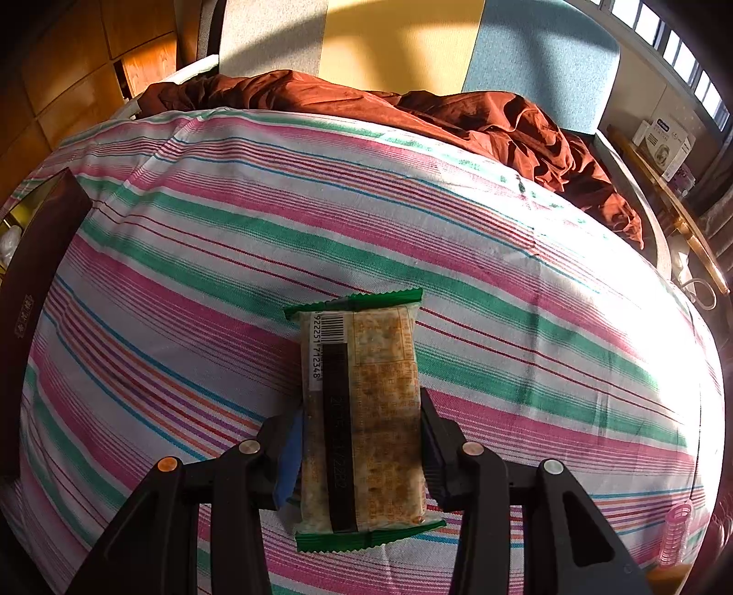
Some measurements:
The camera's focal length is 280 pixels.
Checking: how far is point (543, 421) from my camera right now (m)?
0.124
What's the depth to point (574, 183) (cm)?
31.7
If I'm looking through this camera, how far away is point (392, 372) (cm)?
10.5
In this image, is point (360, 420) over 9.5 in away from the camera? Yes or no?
No
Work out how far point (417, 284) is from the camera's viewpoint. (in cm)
14.9
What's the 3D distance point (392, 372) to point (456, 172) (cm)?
18.1
